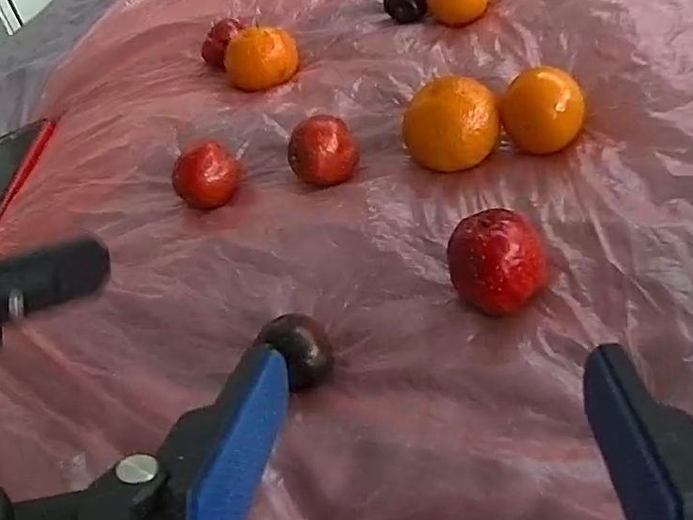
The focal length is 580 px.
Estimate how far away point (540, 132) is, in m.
0.243
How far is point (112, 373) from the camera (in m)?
0.200
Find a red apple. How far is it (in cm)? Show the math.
Pixel: (496, 256)
Edge pixels: (480, 212), (513, 312)
Apparent size = sqrt((513 - 480)^2 + (312 - 212)^2) = 105 px
Physical size ≈ 3.5 cm
Distance from the camera = focal length * physical size / apparent size = 580 * 3.5 / 105 = 19.3 cm
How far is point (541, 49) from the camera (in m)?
0.292
